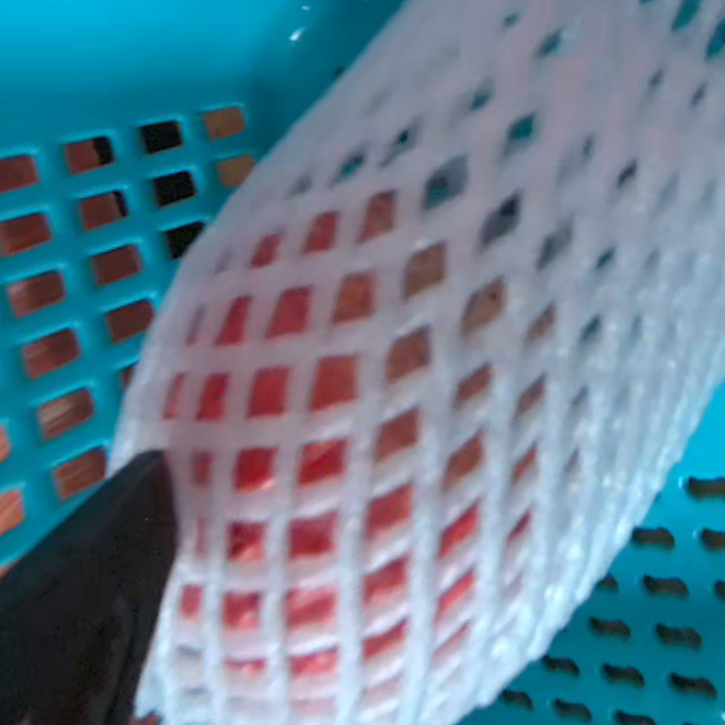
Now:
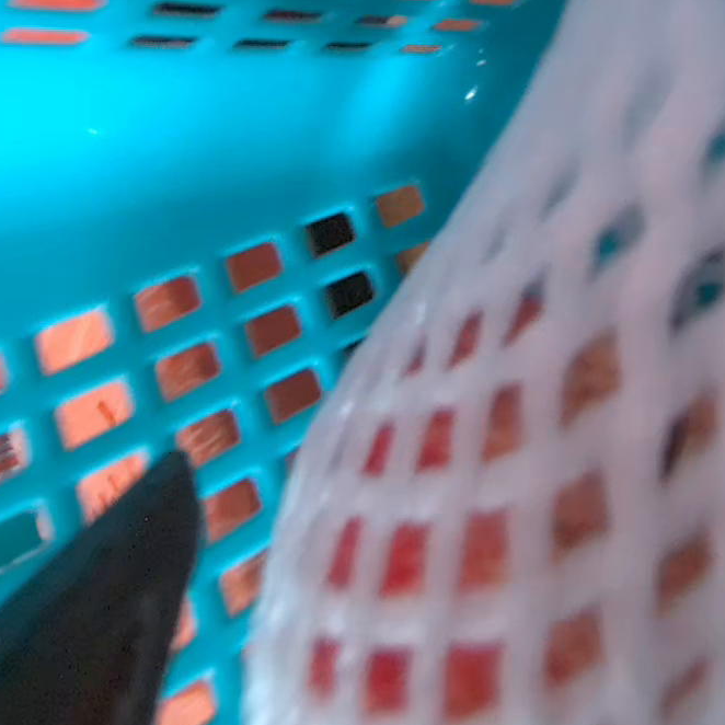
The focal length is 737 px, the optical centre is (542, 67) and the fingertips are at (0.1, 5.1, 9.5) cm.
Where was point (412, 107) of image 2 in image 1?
[243, 39]
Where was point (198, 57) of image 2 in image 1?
out of view
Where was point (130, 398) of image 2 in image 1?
out of view
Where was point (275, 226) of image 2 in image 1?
[113, 123]
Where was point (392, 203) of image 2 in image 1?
[218, 118]
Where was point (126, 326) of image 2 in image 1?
out of view
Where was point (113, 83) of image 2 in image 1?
out of view
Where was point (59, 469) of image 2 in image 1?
out of view
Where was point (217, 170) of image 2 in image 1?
[66, 68]
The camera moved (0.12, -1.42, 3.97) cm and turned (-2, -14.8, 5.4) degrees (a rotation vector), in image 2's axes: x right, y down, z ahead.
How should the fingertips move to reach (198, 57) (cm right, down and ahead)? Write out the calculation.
Same point in image 1: out of view, so can't triangulate
Estimated depth ≈ 10.7 cm
Right of the camera = (x − centre x) × depth ÷ focal length = (198 − 542) × 10.7 ÷ 737 = -5.0 cm
Down from the camera = (y − centre y) × depth ÷ focal length = (57 − 67) × 10.7 ÷ 737 = -0.1 cm
From the fingertips = (right, down, depth) − fingertips = (-5.0, -0.1, 10.7) − (0.1, 5.1, 9.5) = (-5.1, -5.2, 1.2) cm
Is that point where the fingertips would close? no
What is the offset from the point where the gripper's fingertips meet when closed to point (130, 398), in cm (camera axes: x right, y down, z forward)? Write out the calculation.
Same point in image 1: out of view, so can't triangulate
Estimated depth ≈ 11.4 cm
Right of the camera ≈ -6.4 cm
Down from the camera ≈ 4.8 cm
From the fingertips = (right, down, depth) − fingertips = (-6.4, 4.8, 11.4) − (0.1, 5.1, 9.5) = (-6.5, -0.3, 1.9) cm
Is that point where the fingertips would close? no
